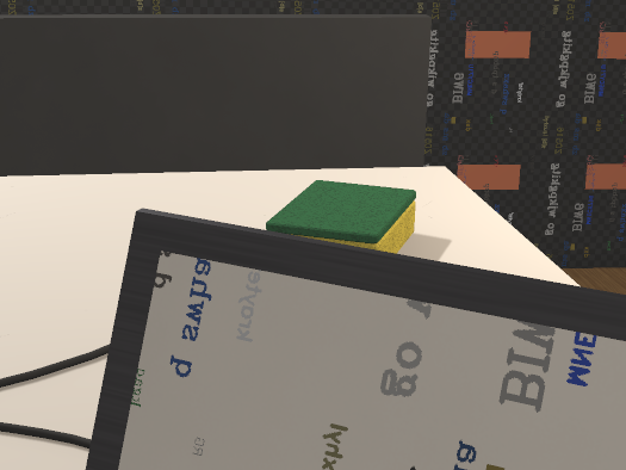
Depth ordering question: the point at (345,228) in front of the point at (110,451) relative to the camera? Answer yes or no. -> No.
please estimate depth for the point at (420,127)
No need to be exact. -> 47 in.
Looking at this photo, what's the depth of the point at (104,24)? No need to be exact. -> 44 in.
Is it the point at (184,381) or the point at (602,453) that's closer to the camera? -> The point at (602,453).
